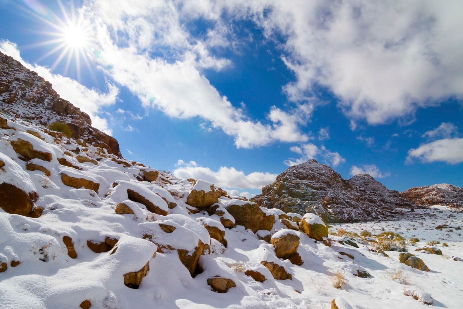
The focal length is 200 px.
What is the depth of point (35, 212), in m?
4.699
